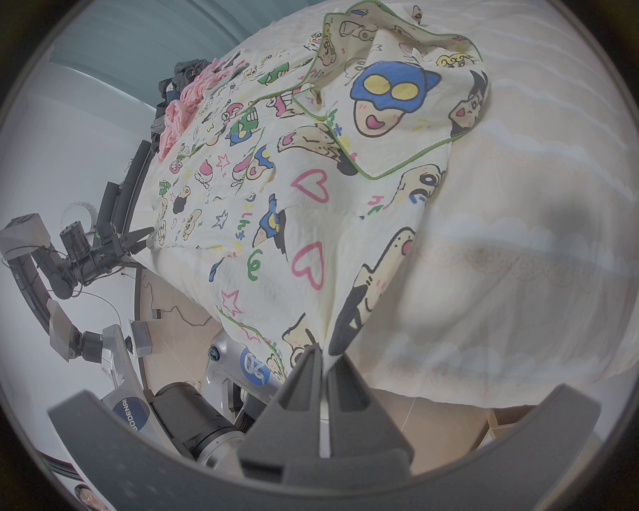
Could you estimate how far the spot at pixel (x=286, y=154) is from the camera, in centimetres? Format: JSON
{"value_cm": 9.3}
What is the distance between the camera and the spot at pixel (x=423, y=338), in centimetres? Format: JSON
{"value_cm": 8.4}
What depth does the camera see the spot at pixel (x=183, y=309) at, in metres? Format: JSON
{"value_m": 1.010}
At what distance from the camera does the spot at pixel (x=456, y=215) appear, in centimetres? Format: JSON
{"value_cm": 8.1}
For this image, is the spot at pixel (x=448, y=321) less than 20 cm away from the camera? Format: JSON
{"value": true}
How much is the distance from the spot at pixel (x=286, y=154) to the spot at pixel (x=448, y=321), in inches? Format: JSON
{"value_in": 5.3}
